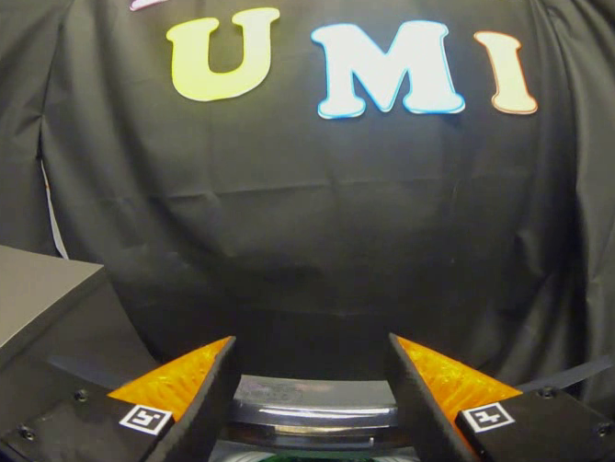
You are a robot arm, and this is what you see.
<question>Looking at this photo, what's the depth of the point at (x=254, y=121)? [cm]</question>
<answer>70.1 cm.</answer>
<question>Looking at this photo, what's the depth of the point at (x=421, y=266)? [cm]</question>
<answer>76.2 cm.</answer>
<question>Looking at this photo, what's the depth of the point at (x=455, y=79)? [cm]</question>
<answer>60.5 cm.</answer>
<question>Looking at this photo, what's the depth of the point at (x=122, y=165)? [cm]</question>
<answer>73.8 cm.</answer>
<question>Looking at this photo, what's the depth of the point at (x=217, y=216)? [cm]</question>
<answer>77.0 cm.</answer>
<question>Looking at this photo, what's the depth of the point at (x=379, y=257)? [cm]</question>
<answer>75.9 cm.</answer>
